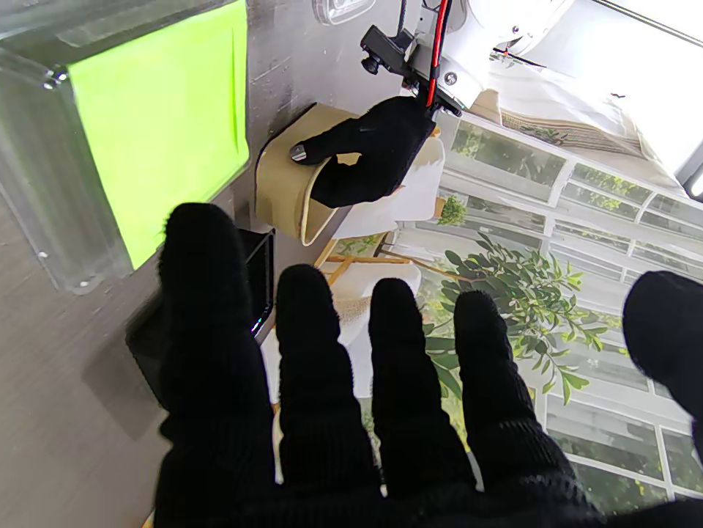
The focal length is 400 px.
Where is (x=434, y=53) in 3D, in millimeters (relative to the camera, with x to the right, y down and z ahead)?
(71, -179, 333)

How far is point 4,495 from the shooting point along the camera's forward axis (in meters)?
0.26

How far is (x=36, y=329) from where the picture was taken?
23.7cm

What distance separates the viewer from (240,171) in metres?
0.33

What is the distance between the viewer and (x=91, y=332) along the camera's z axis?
280 millimetres

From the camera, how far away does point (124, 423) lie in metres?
0.36

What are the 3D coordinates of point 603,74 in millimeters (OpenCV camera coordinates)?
(1498, -1134, 2190)

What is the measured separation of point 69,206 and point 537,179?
97.5 centimetres

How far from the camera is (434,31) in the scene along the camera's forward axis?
330 mm

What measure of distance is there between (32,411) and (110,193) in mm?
142

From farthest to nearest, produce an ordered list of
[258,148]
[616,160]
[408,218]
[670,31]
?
[670,31]
[616,160]
[408,218]
[258,148]

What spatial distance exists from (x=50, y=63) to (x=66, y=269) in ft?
0.37

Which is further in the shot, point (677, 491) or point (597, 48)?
point (597, 48)

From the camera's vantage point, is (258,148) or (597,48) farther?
(597,48)

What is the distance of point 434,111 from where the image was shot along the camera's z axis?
36.9cm

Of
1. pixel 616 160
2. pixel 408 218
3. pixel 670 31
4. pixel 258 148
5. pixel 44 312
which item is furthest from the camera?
pixel 670 31

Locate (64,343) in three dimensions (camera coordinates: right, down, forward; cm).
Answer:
(-16.8, 4.7, 26.0)

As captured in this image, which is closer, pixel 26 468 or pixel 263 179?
pixel 26 468

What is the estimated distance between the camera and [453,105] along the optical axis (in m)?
0.36

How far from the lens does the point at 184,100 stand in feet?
0.79

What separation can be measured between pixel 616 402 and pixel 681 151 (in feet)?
8.29

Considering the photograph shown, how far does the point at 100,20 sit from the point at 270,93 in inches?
7.83

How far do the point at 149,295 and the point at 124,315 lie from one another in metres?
0.03
